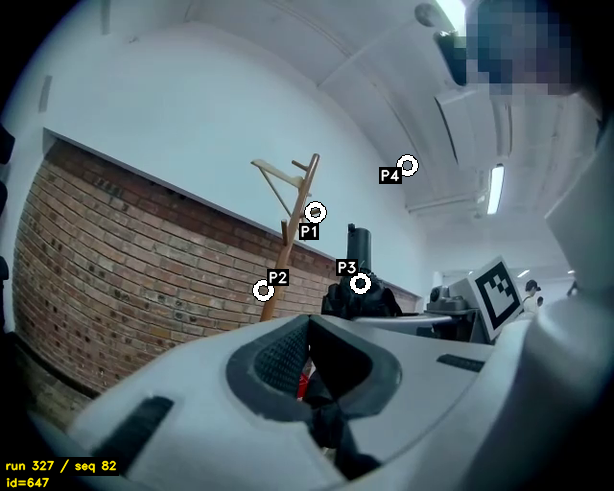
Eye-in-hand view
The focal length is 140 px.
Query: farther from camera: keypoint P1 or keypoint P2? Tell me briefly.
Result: keypoint P2
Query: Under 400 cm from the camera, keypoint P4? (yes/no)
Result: Yes
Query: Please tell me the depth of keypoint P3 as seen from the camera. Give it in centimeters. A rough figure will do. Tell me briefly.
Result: It's 16 cm away.
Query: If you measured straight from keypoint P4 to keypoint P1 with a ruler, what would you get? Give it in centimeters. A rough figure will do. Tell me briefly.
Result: Best guess: 233 cm.
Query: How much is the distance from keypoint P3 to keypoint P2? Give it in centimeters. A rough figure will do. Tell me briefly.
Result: Roughly 79 cm.
